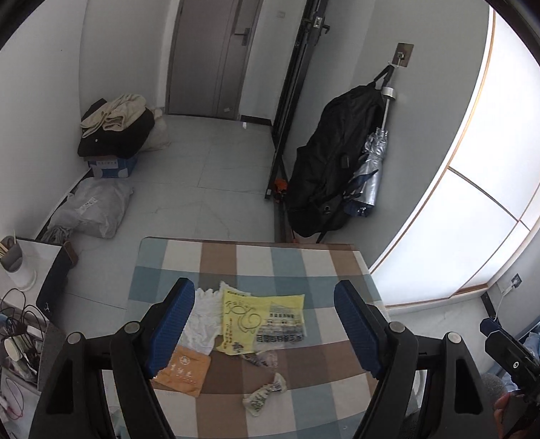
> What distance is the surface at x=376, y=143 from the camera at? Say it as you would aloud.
forty-six centimetres
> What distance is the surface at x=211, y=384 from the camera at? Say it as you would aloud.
twenty-two centimetres
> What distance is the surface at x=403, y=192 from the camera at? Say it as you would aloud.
forty-three centimetres
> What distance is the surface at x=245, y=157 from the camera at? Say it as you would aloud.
one hundred sixty-five centimetres
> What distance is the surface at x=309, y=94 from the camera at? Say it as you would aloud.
one hundred eight centimetres
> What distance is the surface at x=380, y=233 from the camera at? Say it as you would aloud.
forty-nine centimetres
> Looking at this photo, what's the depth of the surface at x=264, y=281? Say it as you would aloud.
thirty-six centimetres
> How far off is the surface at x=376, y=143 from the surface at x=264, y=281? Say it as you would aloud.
forty centimetres
